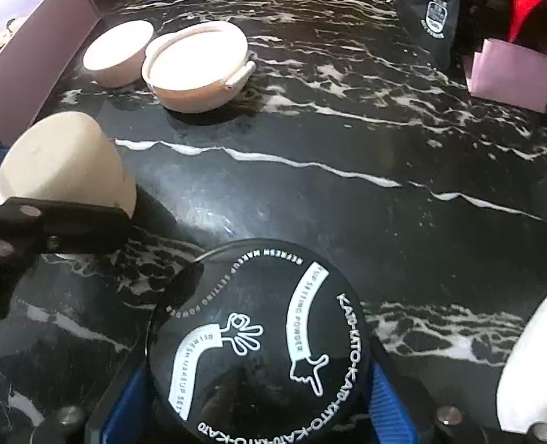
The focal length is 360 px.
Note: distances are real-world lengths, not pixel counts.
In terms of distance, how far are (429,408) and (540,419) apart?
0.059 metres

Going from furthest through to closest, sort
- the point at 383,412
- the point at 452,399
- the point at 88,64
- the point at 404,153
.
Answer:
the point at 88,64 → the point at 404,153 → the point at 452,399 → the point at 383,412

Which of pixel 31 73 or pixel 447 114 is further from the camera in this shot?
pixel 31 73

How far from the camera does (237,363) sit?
9.5cm

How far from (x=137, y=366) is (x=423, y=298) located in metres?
0.108

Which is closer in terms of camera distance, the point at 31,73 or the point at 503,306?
the point at 503,306

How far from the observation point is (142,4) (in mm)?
250

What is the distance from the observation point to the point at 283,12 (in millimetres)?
216

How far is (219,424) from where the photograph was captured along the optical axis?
8.7 cm

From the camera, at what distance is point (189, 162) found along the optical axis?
170 mm

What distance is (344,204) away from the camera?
0.151m

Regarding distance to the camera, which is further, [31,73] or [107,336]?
[31,73]

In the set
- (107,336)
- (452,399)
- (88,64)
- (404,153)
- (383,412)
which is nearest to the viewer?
(383,412)

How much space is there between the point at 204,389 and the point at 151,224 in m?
0.089

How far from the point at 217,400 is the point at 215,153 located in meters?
0.116

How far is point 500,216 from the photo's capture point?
0.140 metres

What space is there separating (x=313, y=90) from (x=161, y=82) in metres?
0.079

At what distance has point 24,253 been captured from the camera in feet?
0.258

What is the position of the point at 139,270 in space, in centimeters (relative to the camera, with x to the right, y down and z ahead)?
(-5.9, 2.1, 14.9)

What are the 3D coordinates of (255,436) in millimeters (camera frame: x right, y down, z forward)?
(-4, 58, 85)

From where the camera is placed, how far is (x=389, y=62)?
7.28 inches

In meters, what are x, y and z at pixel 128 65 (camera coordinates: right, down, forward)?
(-0.085, -0.096, 0.187)

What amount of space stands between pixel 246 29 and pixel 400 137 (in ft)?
0.413
